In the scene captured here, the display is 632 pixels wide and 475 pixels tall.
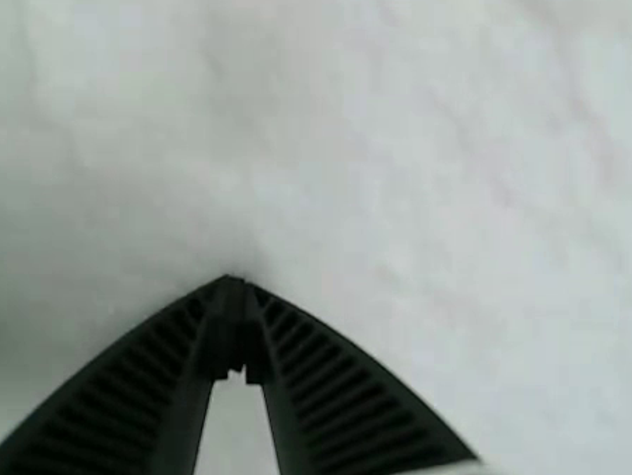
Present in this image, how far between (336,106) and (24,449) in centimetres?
6.7

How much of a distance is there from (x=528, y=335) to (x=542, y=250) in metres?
0.02

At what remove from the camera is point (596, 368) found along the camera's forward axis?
12.6 cm

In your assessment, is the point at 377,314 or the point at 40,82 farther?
the point at 377,314

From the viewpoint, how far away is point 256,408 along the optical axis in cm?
12.6

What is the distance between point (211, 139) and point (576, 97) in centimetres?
6.0

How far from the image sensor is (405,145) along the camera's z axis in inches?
4.19

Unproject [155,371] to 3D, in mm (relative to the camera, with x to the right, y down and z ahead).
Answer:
(-25, 21, 100)

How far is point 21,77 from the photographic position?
9.8cm

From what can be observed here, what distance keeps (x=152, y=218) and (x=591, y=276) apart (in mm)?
79

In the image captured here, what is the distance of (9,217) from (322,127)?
0.06 metres

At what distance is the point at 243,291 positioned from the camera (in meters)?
0.12

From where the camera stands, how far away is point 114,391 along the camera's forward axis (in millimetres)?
95

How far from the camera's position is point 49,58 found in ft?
0.32

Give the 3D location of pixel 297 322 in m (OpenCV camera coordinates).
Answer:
(-0.003, 0.015, 0.111)

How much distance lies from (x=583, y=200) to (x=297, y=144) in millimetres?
50

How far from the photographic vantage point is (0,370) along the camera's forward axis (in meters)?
0.12

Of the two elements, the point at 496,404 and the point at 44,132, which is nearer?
the point at 44,132

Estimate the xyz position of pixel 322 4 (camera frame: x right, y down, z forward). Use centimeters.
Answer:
(0.1, -3.6, 9.6)

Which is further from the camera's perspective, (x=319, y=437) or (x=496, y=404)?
(x=496, y=404)

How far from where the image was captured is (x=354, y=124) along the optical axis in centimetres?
10.4
